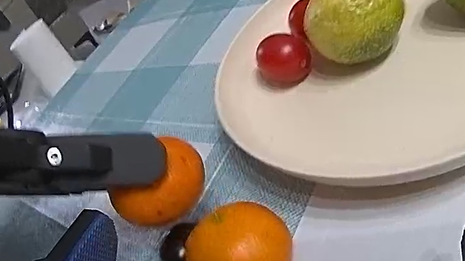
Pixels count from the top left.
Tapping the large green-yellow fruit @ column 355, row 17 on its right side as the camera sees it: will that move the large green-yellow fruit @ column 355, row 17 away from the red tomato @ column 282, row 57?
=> No.
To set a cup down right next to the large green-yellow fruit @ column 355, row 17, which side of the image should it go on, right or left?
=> Right.
